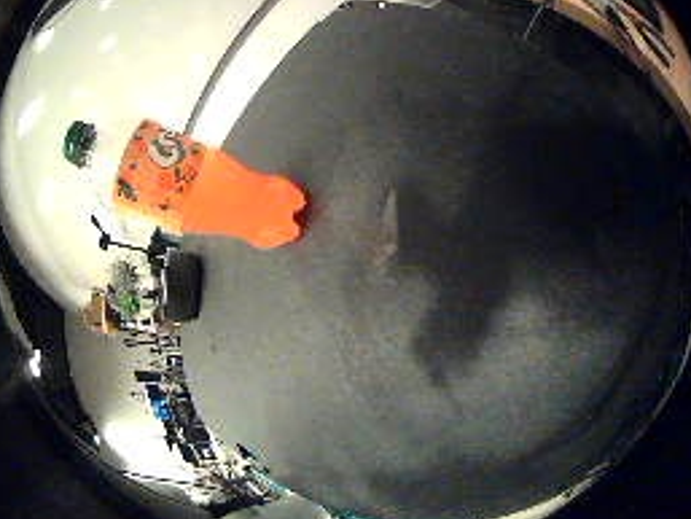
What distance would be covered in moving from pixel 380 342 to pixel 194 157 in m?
0.17

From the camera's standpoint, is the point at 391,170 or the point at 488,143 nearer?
the point at 488,143

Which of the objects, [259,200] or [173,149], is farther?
[259,200]

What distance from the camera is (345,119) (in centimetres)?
17.2

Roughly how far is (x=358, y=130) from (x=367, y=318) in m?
0.16

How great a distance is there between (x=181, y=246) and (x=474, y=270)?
1032 mm

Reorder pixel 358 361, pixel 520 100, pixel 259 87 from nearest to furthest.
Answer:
pixel 520 100
pixel 358 361
pixel 259 87

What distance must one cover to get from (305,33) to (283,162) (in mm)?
488

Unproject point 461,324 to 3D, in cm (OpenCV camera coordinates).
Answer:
(6.1, 3.8, 10.3)

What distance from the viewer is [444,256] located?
11.0 cm

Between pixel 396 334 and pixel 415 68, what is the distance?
0.700ft

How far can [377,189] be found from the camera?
142 mm

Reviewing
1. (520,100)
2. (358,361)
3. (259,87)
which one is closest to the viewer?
(520,100)

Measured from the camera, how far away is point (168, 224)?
11.5 cm

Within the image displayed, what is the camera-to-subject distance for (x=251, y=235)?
16.2 cm

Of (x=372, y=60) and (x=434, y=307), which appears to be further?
(x=372, y=60)

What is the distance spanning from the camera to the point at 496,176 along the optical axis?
9.0 cm

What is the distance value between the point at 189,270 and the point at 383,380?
49.7cm

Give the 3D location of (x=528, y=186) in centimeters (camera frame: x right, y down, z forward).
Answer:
(9.7, -3.1, 7.8)

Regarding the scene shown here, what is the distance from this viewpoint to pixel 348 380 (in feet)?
0.49

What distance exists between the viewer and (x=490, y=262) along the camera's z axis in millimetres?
94

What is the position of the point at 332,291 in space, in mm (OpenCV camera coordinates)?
(-10, 26, 165)

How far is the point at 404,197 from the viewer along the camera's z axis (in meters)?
0.13
